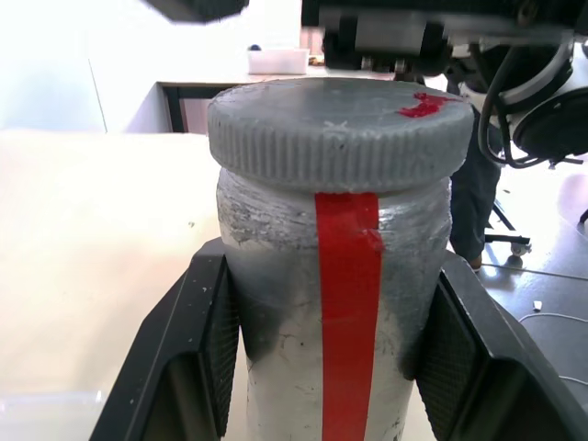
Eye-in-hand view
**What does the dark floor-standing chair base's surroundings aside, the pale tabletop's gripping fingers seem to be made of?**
Plastic

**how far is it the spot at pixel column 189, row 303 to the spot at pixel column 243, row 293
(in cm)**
1.1 centimetres

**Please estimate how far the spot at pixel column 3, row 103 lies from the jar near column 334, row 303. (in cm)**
84.0 centimetres

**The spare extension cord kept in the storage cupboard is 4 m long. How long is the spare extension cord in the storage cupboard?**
The spare extension cord is 4 m long.

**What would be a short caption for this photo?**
Gripper holding a silver container with a red stripe

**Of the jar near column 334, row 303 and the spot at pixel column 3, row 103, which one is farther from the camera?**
The spot at pixel column 3, row 103

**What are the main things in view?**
Lidded container, black gripper fingers, pale tabletop, robotic equipment, cables

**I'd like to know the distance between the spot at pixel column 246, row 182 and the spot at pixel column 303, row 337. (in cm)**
3.0 centimetres

